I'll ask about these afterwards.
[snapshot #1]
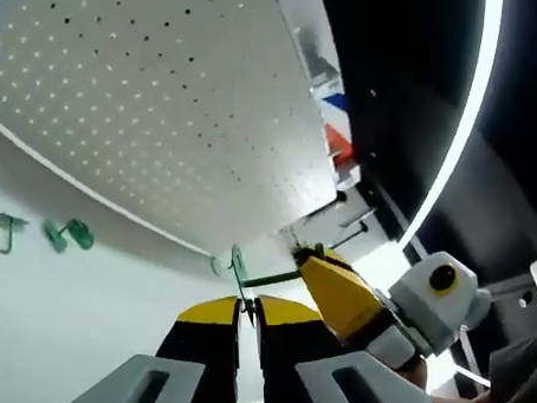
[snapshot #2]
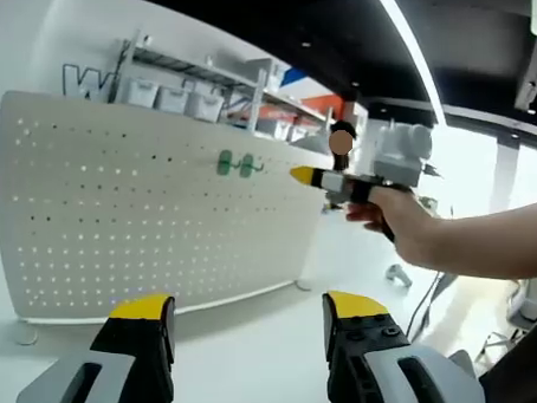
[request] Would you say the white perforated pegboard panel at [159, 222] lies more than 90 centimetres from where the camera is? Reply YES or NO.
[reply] NO
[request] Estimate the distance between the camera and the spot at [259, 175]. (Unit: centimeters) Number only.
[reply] 49.7
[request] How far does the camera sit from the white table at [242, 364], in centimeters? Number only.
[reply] 37.0
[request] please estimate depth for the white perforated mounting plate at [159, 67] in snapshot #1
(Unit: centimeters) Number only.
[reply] 22.9
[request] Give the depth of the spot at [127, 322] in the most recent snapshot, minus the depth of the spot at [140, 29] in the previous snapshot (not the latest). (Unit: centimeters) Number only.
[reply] -11.0
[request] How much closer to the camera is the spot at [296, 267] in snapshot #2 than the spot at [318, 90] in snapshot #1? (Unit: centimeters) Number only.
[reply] 209.9
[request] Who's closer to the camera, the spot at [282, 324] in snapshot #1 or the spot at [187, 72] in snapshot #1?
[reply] spot at [282, 324] in snapshot #1
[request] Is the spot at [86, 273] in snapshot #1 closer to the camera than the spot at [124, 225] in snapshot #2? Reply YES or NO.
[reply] YES
